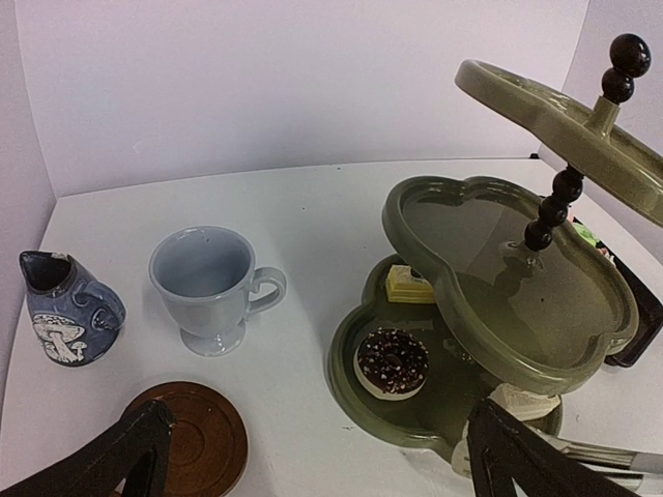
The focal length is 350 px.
If you kept only the pixel columns with index below width / 2, would the part of the brown coaster at 208,445 still be visible?
Answer: yes
Sweeping right in the camera image, does the gripper travel away from or toward the small cake at 390,361?
Answer: toward
